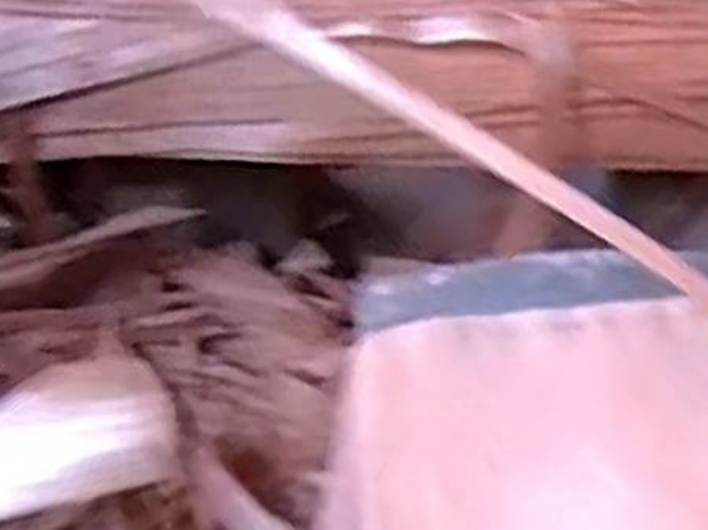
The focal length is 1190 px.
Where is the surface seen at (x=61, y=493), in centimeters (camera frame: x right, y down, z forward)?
(-17.1, 13.4, 71.2)

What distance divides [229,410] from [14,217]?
22.72 inches

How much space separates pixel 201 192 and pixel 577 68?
0.809 metres

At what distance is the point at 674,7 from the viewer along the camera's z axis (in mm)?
1656

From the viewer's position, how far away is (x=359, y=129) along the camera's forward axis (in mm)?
1803

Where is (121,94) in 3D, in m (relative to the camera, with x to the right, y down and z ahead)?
(-0.329, -0.242, 1.706)

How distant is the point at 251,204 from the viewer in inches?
85.77

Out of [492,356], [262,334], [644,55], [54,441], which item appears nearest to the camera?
[54,441]

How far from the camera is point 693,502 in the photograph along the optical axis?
766mm

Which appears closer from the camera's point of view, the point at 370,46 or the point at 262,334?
the point at 370,46

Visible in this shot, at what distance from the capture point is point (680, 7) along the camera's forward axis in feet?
5.434

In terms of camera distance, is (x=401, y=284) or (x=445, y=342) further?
(x=401, y=284)

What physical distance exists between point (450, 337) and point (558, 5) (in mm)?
929

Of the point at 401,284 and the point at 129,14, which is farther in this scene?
the point at 129,14

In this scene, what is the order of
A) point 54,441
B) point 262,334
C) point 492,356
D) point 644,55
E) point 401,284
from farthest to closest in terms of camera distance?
1. point 262,334
2. point 644,55
3. point 401,284
4. point 492,356
5. point 54,441

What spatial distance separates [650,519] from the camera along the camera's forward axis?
75.4 centimetres

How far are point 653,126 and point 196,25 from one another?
25.60 inches

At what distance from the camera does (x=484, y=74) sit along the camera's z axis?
1620mm

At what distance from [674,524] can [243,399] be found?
120.4cm

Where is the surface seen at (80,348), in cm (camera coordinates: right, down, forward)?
(-44.2, 13.5, 195.9)

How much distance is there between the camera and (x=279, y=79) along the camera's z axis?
1718mm

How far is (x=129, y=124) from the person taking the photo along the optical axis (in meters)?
1.732

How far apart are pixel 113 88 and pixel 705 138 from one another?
85.0 cm
